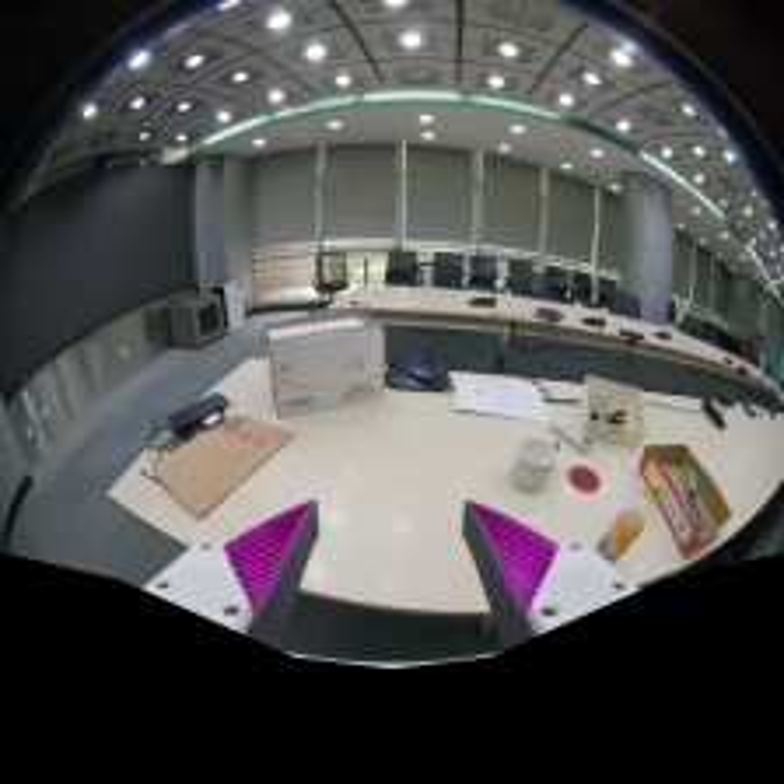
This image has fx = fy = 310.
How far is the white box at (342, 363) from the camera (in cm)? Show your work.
Actual size ≈ 31.6 cm
Endpoints: (269, 373), (384, 358)
Size in the image = √((384 − 269)² + (373 − 358)²) = 116 px
Depth = focal length × actual size / size in the image = 310 × 31.6 / 116 = 84.4 cm
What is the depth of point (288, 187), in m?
4.280
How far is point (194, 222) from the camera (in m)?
3.152
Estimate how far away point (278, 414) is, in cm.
80.2
